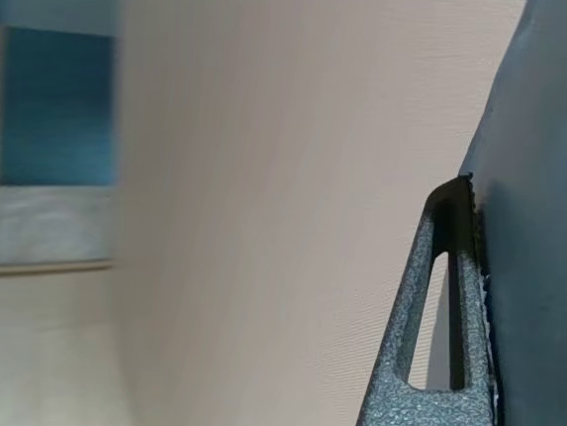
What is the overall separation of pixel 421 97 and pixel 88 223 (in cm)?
118.5

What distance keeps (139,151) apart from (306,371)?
56.8cm

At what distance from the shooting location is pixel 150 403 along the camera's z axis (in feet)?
2.913

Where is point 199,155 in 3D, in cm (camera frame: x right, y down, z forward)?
(-6.6, -4.8, 56.1)

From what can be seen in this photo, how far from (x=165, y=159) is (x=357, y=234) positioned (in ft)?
1.466

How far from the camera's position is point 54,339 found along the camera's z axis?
1132mm

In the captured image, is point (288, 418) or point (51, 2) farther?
point (51, 2)

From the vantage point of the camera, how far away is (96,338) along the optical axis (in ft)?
3.743

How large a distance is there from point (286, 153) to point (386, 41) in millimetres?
124

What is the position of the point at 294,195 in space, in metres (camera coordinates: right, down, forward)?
(0.008, -0.010, 0.361)

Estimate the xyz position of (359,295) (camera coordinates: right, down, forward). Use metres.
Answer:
(0.035, 0.037, 0.287)

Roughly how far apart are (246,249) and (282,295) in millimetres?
69

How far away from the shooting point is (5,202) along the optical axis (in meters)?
1.347

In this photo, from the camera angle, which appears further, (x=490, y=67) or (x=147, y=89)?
(x=147, y=89)

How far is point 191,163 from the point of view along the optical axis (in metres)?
0.594

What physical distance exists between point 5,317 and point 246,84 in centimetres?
87.8

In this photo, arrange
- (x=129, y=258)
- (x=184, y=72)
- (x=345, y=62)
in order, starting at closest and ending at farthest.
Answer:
(x=345, y=62) → (x=184, y=72) → (x=129, y=258)

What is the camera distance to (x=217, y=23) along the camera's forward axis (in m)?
0.486

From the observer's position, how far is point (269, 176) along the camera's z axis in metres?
0.395

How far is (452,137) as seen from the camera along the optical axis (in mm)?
214

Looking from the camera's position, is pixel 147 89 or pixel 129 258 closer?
pixel 147 89

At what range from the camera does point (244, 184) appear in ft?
1.457

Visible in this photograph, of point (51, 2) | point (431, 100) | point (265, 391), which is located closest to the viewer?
point (431, 100)
